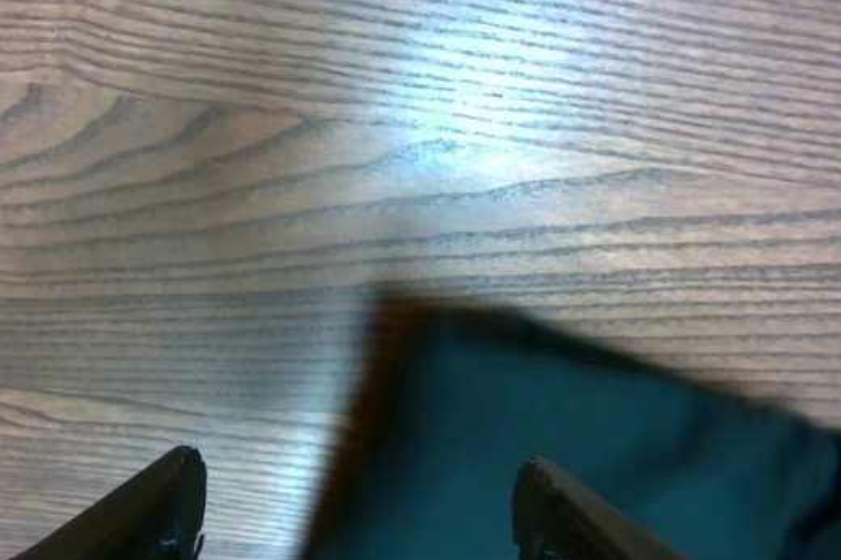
what correction lines the end effector up with the dark cloth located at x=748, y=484? horizontal and vertical
17.6cm right / 11.1cm down.
Robot, how far forward along the gripper's pointing direction is the dark cloth from your fingertips?
10.4cm.
